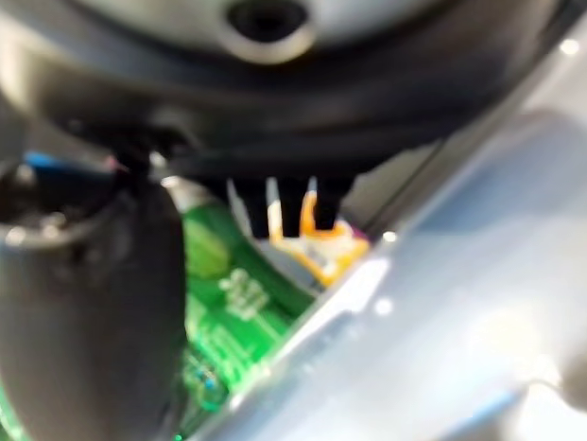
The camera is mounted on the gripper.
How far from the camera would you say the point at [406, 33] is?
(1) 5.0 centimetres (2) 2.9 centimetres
1
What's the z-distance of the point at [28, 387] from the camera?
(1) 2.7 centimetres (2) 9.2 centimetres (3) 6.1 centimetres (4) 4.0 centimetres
3
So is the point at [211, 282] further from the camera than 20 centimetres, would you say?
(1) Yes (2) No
2
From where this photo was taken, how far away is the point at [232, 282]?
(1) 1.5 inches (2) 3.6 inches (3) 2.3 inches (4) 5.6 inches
2
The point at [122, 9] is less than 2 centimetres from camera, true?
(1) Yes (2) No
2
